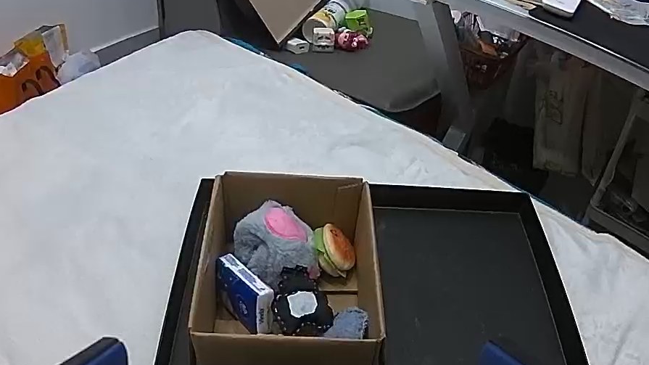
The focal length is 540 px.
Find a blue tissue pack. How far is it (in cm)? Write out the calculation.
Pixel: (246, 294)
Opposite edges: (216, 263), (270, 321)
Apparent size = sqrt((270 - 216)**2 + (321 - 263)**2) = 79 px
Physical size ~ 7.7 cm
Depth = focal length * physical size / apparent size = 540 * 7.7 / 79 = 52.6 cm
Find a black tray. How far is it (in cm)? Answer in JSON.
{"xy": [467, 265], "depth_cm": 59.6}
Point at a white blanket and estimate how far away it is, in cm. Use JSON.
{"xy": [36, 235], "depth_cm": 61.3}
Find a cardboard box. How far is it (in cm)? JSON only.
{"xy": [230, 359], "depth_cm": 41.9}
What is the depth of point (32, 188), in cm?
68.2
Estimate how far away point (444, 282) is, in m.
0.578
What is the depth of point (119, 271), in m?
0.577
